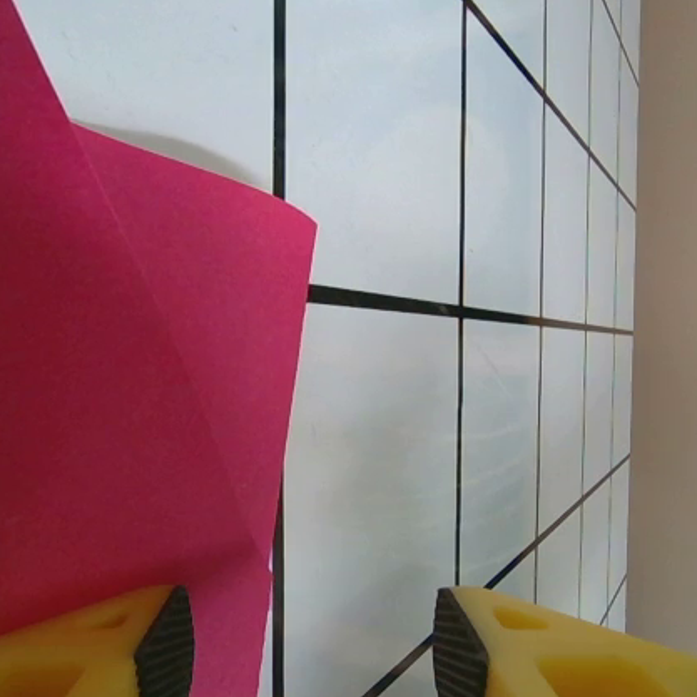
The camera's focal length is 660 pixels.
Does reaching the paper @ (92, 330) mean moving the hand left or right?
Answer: left
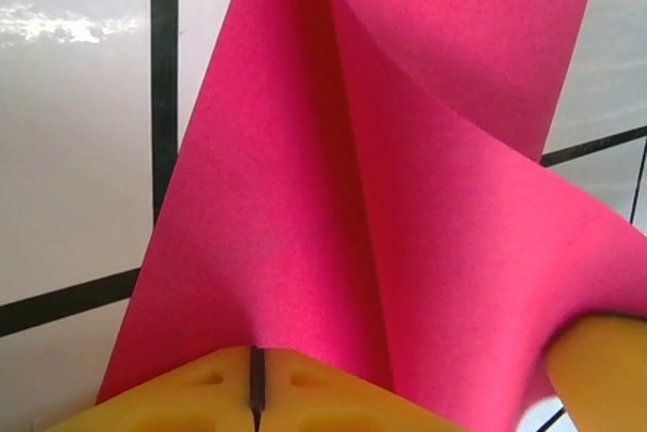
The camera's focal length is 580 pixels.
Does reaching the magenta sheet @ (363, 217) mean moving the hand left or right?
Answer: right
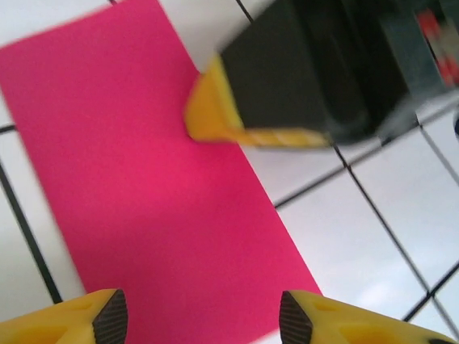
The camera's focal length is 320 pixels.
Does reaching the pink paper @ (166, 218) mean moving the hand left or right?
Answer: left
